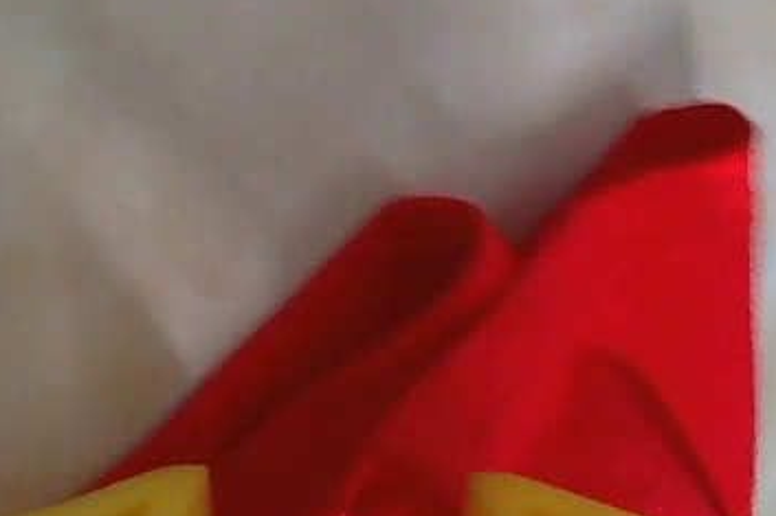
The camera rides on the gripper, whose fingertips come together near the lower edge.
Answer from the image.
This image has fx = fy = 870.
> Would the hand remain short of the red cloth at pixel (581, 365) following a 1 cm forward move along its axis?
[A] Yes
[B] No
[A] Yes
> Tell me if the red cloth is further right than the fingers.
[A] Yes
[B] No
[A] Yes
